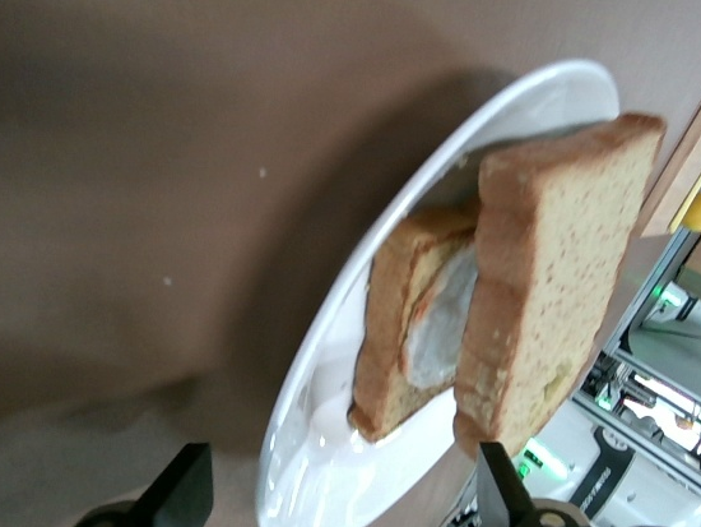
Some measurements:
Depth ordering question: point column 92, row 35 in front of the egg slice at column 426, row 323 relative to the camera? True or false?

True

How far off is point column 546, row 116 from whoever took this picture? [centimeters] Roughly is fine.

I'd say 18 cm.

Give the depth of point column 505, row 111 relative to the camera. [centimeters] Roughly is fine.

15 cm.

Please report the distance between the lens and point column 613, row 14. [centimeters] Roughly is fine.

About 23 cm.

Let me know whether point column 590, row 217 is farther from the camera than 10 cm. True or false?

True

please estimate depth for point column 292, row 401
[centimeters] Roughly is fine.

Depth: 12 cm.

